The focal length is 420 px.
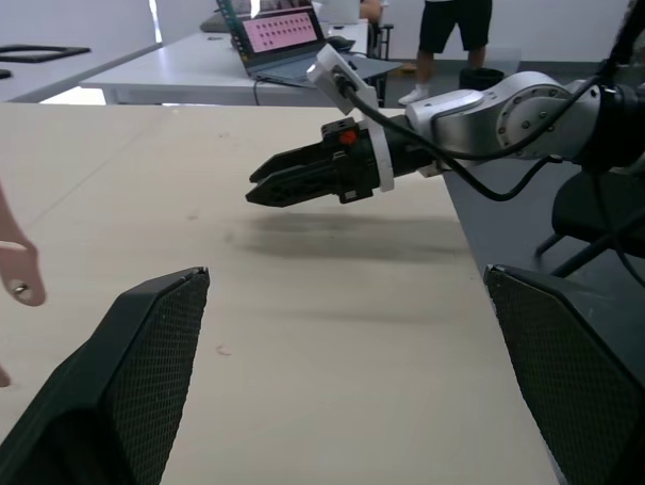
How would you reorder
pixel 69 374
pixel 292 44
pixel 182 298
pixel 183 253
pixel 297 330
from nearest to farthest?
pixel 69 374 → pixel 182 298 → pixel 297 330 → pixel 183 253 → pixel 292 44

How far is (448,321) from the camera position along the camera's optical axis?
0.27 meters

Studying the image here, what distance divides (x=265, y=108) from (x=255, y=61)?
0.42 meters

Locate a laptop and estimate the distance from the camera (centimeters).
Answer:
[280,35], 107.4 centimeters

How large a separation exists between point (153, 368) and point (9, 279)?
124mm

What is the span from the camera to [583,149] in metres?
0.31

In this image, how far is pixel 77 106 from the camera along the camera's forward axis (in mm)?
664

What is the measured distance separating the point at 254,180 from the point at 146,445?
0.31 meters

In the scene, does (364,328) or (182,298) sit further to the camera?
(364,328)

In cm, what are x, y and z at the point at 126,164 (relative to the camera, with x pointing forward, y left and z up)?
(47.5, 22.5, 8.9)

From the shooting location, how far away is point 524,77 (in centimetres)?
30.7

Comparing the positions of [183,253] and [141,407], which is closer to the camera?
[141,407]

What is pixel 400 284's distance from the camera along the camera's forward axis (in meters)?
0.30

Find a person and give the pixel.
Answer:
(473, 27)

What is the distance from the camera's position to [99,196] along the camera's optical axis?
0.41 m

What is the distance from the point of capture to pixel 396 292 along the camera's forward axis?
0.29 meters

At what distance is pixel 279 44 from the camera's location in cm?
106.5

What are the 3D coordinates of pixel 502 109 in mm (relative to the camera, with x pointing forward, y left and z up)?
(301, -130, 96)

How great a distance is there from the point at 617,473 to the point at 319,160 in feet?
0.96
